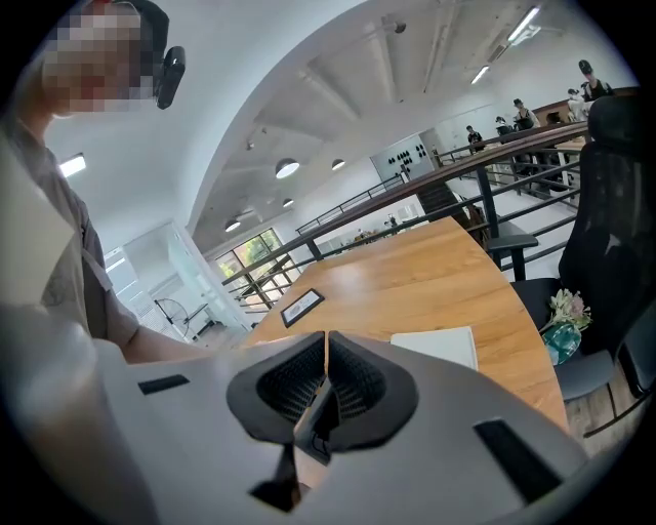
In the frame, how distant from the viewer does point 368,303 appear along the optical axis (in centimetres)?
47.6

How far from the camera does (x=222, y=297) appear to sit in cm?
213.6

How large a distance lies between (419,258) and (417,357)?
0.545 m

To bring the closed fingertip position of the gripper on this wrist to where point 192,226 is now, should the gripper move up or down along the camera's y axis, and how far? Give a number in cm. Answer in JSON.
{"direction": "up", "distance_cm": 59.7}

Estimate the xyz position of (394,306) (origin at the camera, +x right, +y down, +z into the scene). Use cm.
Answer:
(18.5, 13.1, 41.0)

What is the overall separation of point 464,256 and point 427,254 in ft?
0.443

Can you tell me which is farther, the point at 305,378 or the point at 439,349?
the point at 439,349

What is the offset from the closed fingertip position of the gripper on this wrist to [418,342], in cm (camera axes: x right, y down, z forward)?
(15.2, 8.1, 10.6)

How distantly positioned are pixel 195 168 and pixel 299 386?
2.148m

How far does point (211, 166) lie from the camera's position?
1.183 metres

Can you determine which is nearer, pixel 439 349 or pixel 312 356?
pixel 312 356

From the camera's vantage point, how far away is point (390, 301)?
1.415 ft

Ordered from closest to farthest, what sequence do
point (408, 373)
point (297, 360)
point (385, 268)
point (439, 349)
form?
point (408, 373) < point (297, 360) < point (439, 349) < point (385, 268)

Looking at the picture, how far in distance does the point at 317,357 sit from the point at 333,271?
72.2 cm

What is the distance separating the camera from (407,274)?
49.2cm

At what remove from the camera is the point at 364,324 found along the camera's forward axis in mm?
408

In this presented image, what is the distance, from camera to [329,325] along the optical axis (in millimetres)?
470

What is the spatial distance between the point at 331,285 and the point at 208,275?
2.314 metres

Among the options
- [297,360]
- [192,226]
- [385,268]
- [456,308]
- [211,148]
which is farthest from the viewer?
[192,226]

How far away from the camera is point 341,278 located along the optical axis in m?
0.699

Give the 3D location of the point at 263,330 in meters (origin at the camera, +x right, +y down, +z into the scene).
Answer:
(-0.283, 0.310, 0.616)

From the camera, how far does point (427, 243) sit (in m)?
0.577

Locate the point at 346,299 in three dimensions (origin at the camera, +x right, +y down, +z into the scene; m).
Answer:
(0.065, 0.144, 0.543)

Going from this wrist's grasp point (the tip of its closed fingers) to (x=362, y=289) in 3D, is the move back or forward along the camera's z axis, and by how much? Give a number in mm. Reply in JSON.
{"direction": "forward", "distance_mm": 444}

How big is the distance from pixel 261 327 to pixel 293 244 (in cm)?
75.6

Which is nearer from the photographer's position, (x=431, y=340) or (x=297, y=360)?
(x=297, y=360)

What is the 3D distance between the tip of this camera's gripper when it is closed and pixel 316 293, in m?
0.574
